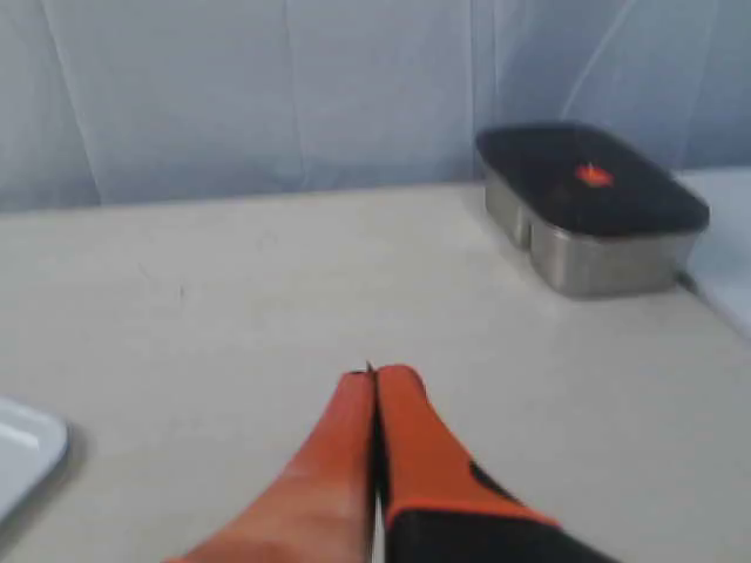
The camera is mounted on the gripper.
Prompt: Find: distance between gripper tips and the tray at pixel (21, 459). (in mm) Use a full sentence.
Response: The gap from the gripper tips to the tray is around 324 millimeters.

Prompt: how far forward must the claw go to be level with the dark lid
(in mm) Use a full sentence.
Response: The forward offset of the dark lid from the gripper's fingertips along the approach axis is 371 millimeters.

Prompt: Sideways, where's the dark lid compared to the fingertips? (in mm) Use a full sentence.
Response: The arm's lateral step to align the jaws with the dark lid is 182 millimeters right.

